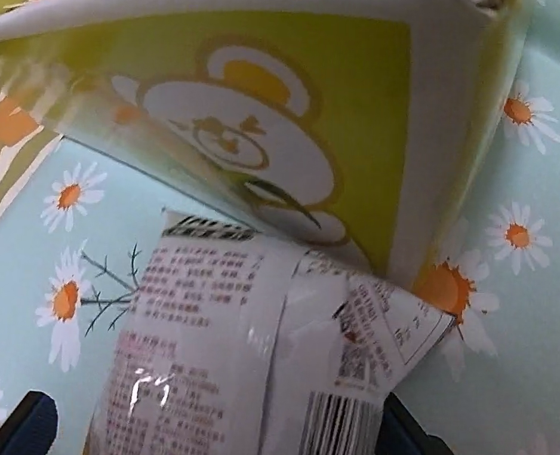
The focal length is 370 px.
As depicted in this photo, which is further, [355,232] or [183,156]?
[183,156]

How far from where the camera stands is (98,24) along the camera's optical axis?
6.6 centimetres

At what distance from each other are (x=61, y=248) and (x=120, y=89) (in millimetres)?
134

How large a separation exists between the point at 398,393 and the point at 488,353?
41 mm

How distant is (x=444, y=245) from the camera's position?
0.476ft

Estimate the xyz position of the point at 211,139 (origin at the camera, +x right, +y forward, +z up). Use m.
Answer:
(-0.019, 0.101, 0.025)

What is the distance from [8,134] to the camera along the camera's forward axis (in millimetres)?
622

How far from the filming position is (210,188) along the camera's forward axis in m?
0.15

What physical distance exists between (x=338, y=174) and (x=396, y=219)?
1.9 centimetres

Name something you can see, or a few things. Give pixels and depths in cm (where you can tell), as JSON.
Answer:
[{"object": "green box", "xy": [328, 125], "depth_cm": 6.9}, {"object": "white snack bag", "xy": [238, 393]}]

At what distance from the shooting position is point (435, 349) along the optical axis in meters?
0.12

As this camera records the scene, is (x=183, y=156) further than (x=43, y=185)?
No

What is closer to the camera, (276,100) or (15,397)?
(276,100)

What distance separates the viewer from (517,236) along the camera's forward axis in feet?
0.46

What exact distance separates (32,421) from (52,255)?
0.14 metres

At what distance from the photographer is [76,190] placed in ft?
0.69

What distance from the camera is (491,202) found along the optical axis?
151mm

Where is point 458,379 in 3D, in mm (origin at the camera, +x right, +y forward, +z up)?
(70, 118, -52)
